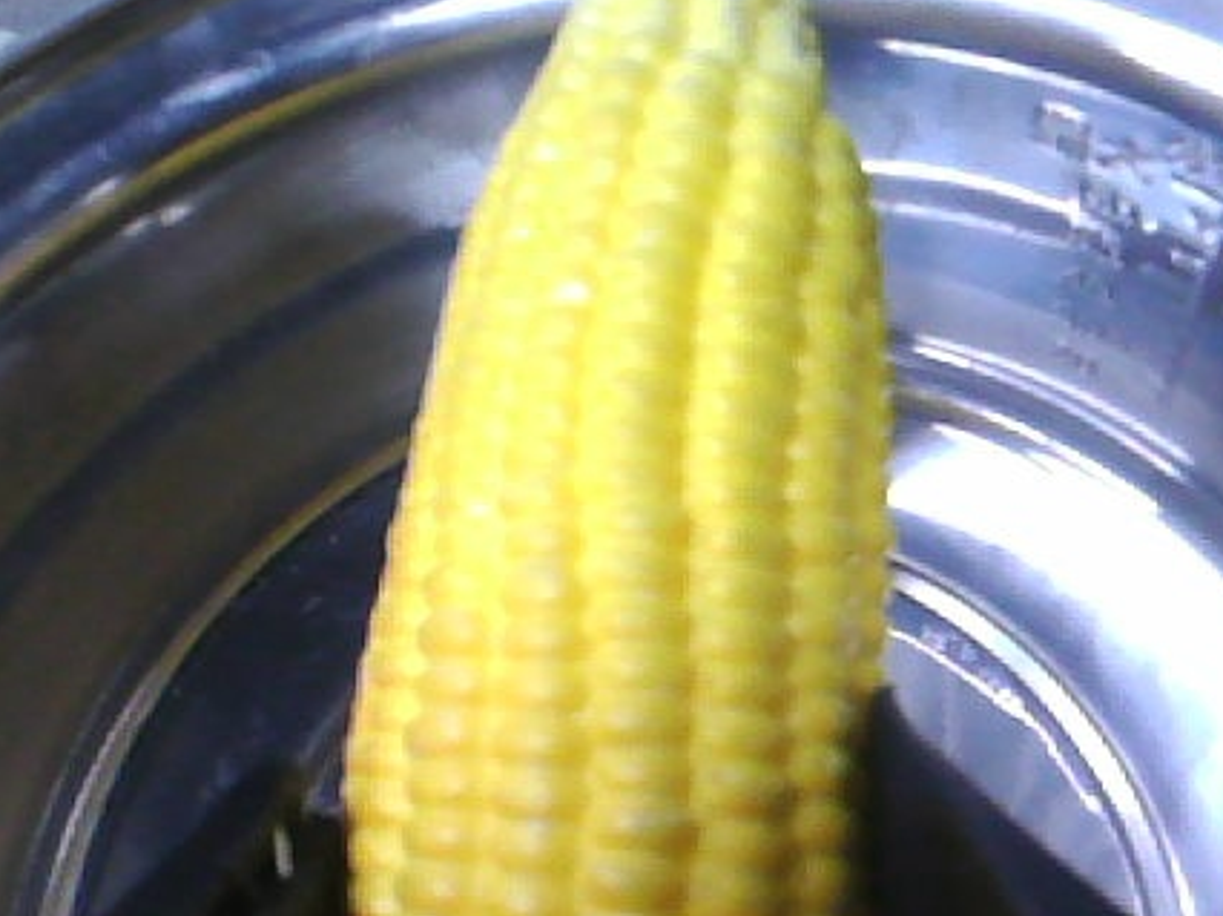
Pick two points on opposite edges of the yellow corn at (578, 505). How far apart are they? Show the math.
Actual size ~ 3.9 cm
Opposite edges: (397, 505), (885, 505)
Size in pixels = 885 - 397 = 488 px
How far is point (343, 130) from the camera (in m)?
0.179
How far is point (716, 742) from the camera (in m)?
0.098
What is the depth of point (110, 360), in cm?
18.1
